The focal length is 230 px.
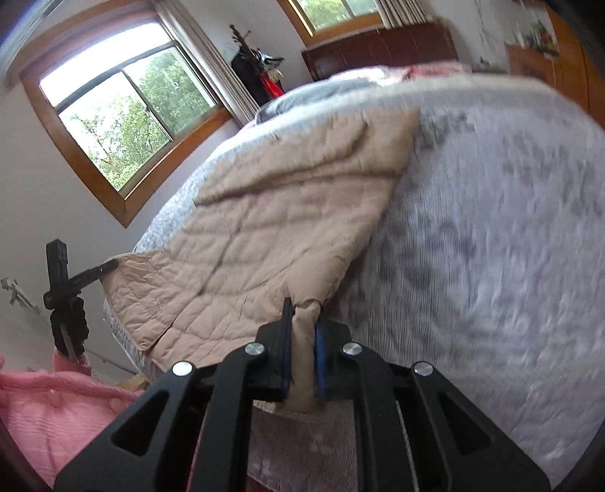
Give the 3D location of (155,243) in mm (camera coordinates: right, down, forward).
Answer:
(-433, -19, 584)

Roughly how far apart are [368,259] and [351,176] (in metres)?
0.136

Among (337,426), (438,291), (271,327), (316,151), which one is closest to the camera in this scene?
(271,327)

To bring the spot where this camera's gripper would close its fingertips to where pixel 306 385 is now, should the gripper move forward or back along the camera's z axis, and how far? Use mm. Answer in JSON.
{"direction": "back", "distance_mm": 42}

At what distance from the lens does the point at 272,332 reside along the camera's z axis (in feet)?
0.293

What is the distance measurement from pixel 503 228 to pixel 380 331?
165mm

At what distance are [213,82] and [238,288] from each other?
2.234 m

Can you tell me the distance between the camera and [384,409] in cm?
4.9

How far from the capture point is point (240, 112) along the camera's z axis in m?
1.871

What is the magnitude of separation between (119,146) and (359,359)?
6.326 ft

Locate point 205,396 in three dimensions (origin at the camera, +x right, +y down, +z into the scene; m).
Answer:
(-0.033, 0.049, 0.062)

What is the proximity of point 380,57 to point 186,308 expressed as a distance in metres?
2.804

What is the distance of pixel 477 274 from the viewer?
163mm

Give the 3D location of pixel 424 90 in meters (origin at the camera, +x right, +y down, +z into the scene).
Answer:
(0.314, -0.415, 0.445)

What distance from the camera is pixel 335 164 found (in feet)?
1.111

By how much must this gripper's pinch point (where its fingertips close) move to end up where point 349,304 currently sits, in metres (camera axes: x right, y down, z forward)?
(0.041, 0.014, 0.080)

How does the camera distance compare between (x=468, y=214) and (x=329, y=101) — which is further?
(x=329, y=101)

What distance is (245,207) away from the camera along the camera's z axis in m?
0.389

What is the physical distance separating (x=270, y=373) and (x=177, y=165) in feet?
6.194

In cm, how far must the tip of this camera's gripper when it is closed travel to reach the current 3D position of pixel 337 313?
8.8

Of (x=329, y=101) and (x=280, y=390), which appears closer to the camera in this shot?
(x=280, y=390)

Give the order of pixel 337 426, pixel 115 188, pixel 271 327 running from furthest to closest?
pixel 115 188, pixel 337 426, pixel 271 327

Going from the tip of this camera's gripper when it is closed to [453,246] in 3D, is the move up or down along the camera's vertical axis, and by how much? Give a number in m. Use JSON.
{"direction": "up", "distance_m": 0.040}

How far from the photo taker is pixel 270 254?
283mm

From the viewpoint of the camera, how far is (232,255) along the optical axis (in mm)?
321

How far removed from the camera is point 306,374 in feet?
0.291

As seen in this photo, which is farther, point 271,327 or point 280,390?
point 271,327
